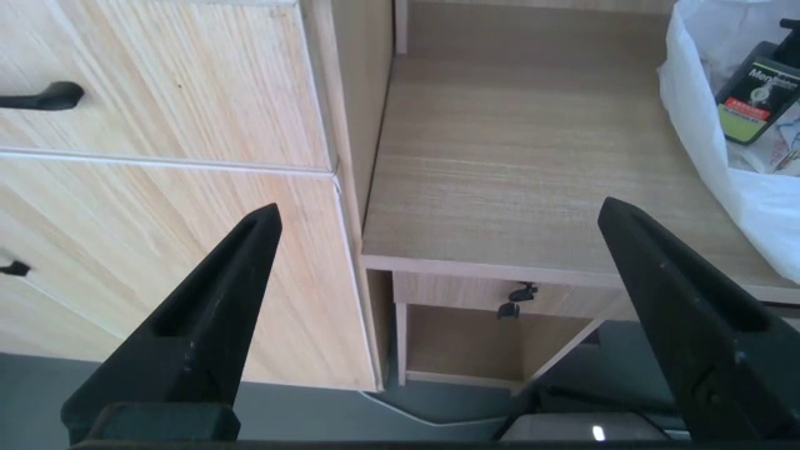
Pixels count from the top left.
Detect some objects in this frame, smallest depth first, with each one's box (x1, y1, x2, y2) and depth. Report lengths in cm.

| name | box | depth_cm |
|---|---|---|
| wooden drawer cabinet | [0, 0, 335, 170] | 24.6 |
| wooden drawer cabinet | [0, 158, 375, 390] | 43.8 |
| wooden drawer cabinet | [394, 272, 636, 320] | 49.4 |
| white plastic bag | [659, 0, 800, 282] | 51.4 |

